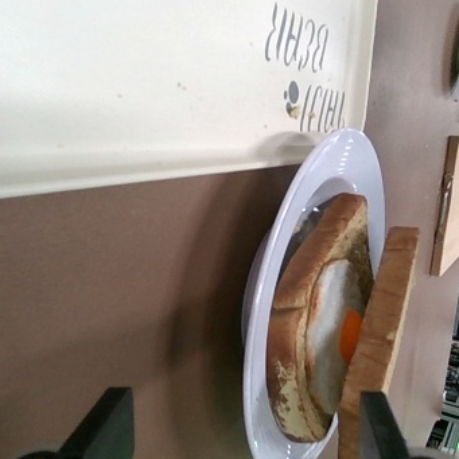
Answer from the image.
(1) Which border of the image, right or left, is farther from the tray located at (37, 49)? Return JSON.
Solution: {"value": "right"}
(2) If we cropped this photo down to only its left half, would the part of the plate located at (342, 166) still be in it? Return JSON.
Solution: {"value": "no"}
